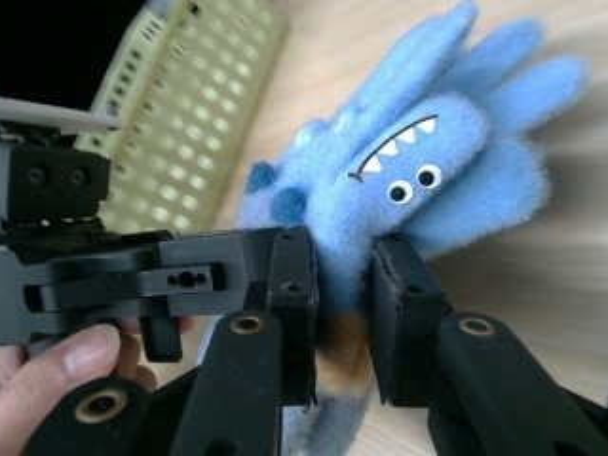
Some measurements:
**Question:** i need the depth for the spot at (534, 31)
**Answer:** 90 millimetres

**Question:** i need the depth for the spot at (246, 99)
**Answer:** 303 millimetres

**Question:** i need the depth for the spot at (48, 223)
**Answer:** 170 millimetres

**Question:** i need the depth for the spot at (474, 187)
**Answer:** 80 millimetres

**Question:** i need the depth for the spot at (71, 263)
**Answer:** 120 millimetres

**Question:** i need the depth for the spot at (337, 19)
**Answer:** 268 millimetres

